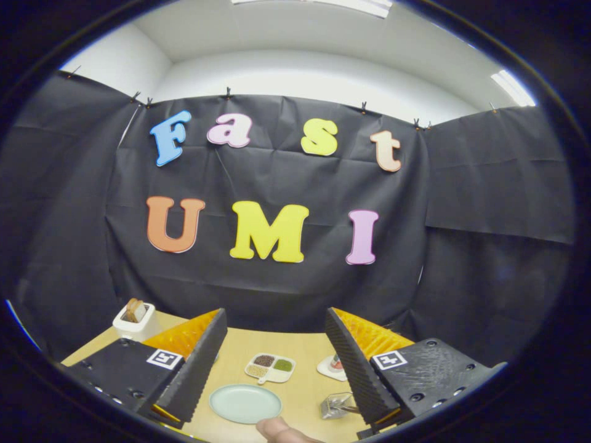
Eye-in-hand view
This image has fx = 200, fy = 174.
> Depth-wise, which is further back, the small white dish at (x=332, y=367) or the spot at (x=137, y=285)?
That would be the spot at (x=137, y=285).
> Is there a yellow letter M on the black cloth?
Yes, a yellow letter M is displayed on the black cloth.
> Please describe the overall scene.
A gripper with two black and orange jaws reaches over a light wooden table that holds several dishes and other small items. Behind the table, black cloth hangs across the walls and bears large colourful letters, and a fingertip is visible at the bottom of the view.
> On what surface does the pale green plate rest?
The pale green plate rests on the light wooden table.
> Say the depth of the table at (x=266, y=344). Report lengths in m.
Looks like 0.659 meters.
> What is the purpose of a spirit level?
A spirit level is used to check whether a surface is perfectly horizontal or vertical.
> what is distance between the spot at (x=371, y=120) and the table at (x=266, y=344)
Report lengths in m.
It's about 1.420 meters.
